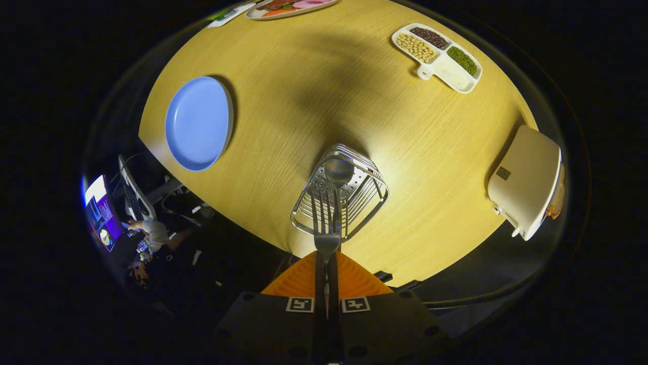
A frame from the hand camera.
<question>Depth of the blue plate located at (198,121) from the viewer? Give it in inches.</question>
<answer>8.4</answer>
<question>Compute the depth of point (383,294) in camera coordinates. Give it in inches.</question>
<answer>2.5</answer>
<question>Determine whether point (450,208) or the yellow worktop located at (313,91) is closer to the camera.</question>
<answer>yellow worktop located at (313,91)</answer>
